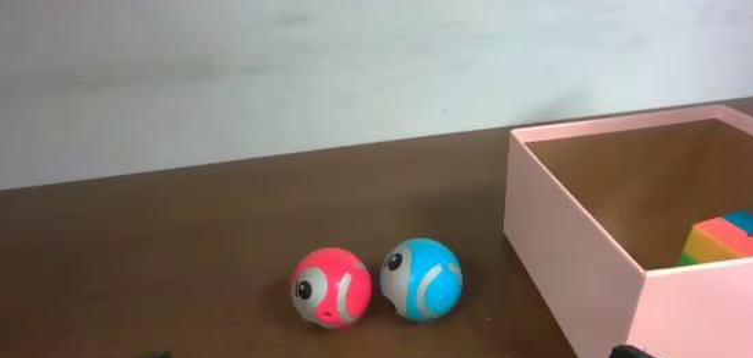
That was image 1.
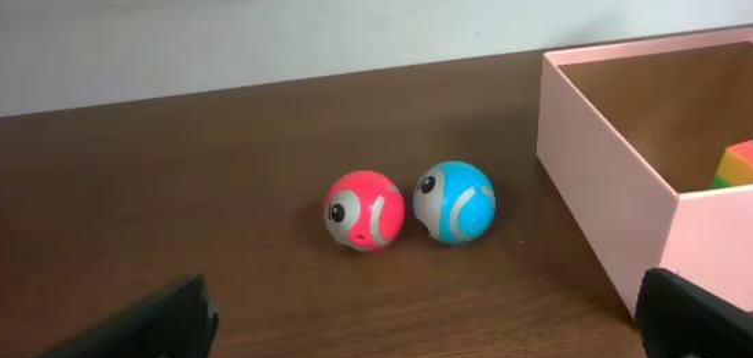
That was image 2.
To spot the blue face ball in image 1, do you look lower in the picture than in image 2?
Yes.

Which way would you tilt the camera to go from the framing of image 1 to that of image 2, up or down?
Down.

